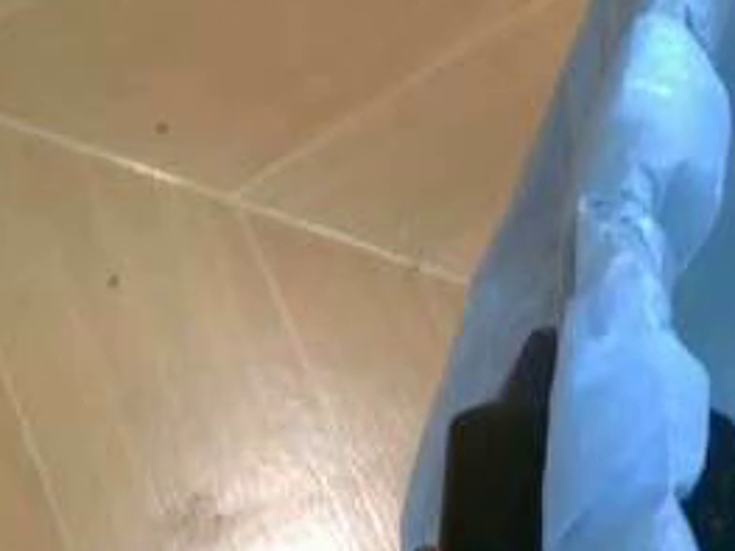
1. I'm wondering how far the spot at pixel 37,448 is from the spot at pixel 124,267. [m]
Roughly 0.084 metres
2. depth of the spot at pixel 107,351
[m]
Roughly 0.507 metres
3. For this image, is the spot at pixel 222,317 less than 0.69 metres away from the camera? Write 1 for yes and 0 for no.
1
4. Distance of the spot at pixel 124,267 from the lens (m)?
Roughly 0.520 metres
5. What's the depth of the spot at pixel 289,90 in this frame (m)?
Roughly 0.547 metres
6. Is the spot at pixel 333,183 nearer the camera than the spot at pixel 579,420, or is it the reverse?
The spot at pixel 579,420
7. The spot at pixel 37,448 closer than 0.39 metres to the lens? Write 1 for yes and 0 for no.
0
